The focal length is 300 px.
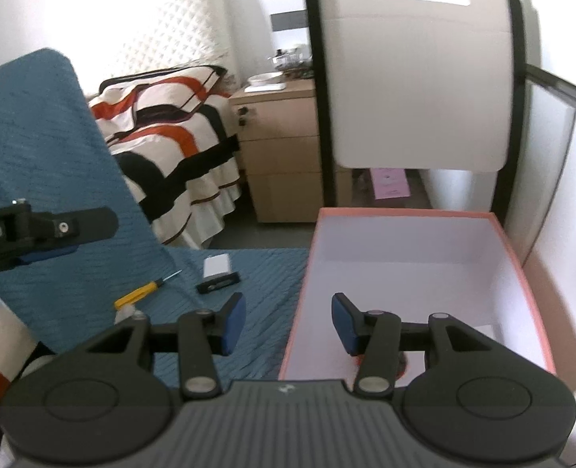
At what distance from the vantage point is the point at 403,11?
30.8cm

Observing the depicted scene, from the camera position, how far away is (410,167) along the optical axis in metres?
0.444

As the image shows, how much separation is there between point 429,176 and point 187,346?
4.355 ft

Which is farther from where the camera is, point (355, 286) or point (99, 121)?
point (99, 121)

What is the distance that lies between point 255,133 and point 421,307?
83.2cm

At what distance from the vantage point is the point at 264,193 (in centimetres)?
120.3

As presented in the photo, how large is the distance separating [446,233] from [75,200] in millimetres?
673

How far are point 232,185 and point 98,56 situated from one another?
3.687ft

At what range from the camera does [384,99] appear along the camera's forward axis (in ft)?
1.282

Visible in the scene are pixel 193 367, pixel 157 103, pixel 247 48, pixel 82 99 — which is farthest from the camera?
pixel 247 48

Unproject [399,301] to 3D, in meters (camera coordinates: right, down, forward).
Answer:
(0.187, 0.114, 0.463)

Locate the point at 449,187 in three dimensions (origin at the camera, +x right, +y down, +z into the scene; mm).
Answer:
(566, -164, 919)

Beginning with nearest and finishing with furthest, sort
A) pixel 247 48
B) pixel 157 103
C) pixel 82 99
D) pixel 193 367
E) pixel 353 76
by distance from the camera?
pixel 193 367 → pixel 353 76 → pixel 82 99 → pixel 157 103 → pixel 247 48

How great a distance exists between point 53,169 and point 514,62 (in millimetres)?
786

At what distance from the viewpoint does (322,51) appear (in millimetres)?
367

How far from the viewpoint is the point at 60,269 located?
0.402 meters

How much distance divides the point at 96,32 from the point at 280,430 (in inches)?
72.42

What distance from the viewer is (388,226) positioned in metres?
0.485

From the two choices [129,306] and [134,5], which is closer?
[129,306]

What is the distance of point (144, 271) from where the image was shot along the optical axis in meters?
0.593

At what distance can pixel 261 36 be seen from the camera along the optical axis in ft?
3.746

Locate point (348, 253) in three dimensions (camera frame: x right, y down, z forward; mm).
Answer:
(112, 35, 540)

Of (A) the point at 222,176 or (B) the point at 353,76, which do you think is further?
(A) the point at 222,176
